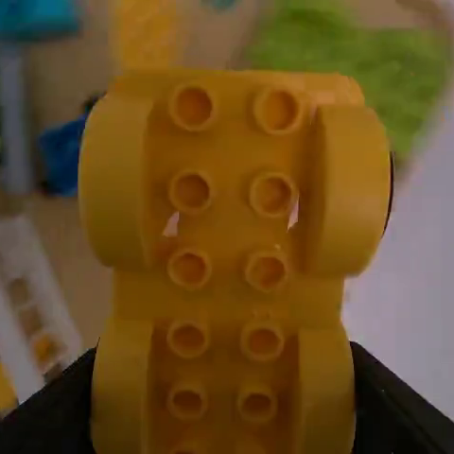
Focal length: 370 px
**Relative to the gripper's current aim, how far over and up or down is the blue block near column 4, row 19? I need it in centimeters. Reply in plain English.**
Translate 11 centimetres left and 9 centimetres up.

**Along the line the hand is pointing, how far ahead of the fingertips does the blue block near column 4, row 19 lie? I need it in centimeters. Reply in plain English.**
About 14 centimetres along the axis.

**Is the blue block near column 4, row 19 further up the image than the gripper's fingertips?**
Yes.

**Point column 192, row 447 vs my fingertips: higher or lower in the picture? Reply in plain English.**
Point column 192, row 447 is lower in the picture.

